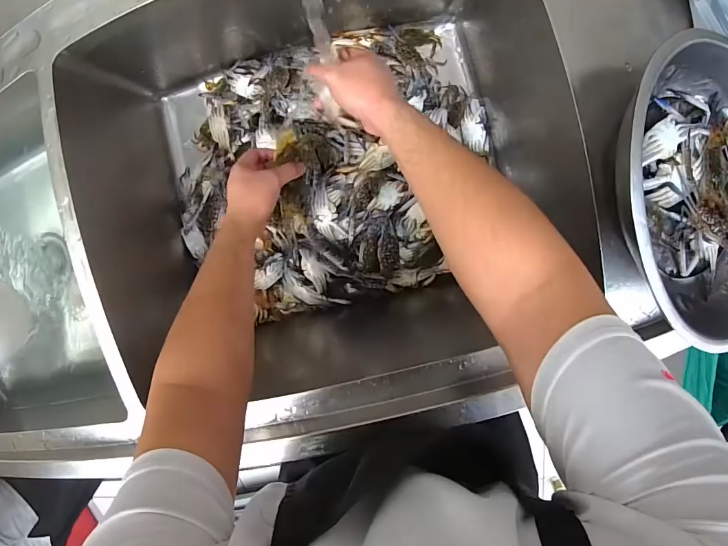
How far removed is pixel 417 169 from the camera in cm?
37.0

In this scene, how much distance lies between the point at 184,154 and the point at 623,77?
752 millimetres

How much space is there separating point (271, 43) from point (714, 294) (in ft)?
2.706

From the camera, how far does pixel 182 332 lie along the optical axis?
37.5 cm

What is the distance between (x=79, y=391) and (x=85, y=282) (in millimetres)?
331

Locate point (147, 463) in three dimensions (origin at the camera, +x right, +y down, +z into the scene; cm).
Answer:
(-15.1, 13.1, 24.5)

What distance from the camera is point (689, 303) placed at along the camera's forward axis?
0.425 metres

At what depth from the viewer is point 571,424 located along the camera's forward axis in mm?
211

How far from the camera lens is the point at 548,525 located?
188 mm

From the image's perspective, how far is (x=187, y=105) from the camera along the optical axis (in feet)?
2.422

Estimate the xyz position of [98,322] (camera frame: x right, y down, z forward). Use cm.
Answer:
(-33.8, 6.0, 46.1)

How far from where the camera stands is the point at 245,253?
464mm

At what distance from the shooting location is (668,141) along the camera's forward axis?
39.0cm

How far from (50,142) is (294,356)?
559mm

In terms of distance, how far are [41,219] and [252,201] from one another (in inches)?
23.15

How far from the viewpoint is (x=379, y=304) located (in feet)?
2.512

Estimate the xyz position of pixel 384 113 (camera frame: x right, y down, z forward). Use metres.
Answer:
(0.020, -0.152, 0.384)
